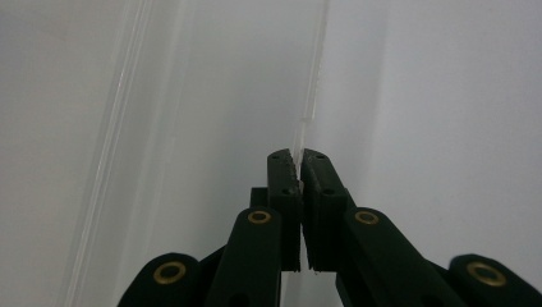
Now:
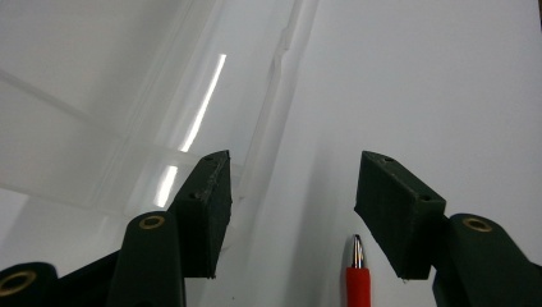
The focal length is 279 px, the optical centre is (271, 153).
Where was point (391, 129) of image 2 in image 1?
[503, 212]
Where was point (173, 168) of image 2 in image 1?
hidden
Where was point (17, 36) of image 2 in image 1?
[19, 114]
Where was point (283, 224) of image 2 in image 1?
out of view
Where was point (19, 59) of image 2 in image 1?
[26, 144]
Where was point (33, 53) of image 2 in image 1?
[39, 134]
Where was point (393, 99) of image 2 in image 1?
[498, 164]
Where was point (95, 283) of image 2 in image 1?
on the gripper
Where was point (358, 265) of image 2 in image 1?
out of view
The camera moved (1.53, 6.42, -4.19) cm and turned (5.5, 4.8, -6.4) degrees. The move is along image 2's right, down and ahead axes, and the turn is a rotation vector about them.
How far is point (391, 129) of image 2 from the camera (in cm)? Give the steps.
In image 1: (503, 212)
Lens distortion: small
Corrected for the turn = (503, 212) rotated by (-5.5, -4.8, 6.4) degrees = (463, 260)
Parallax in y = 260 - 129 = 131 px
Pixels from centre = 260 - 153 = 107 px
Depth = (focal length × move down - pixels from centre × move ahead) / parallax = (279 × 6.42 - 107 × (-4.19)) / 131 = (1791.18 - (-448.33)) / 131 = 2239.51 / 131 = 17.1 cm
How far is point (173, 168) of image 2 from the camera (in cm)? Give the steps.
In image 1: hidden, so can't triangulate
Depth ≈ 17.2 cm
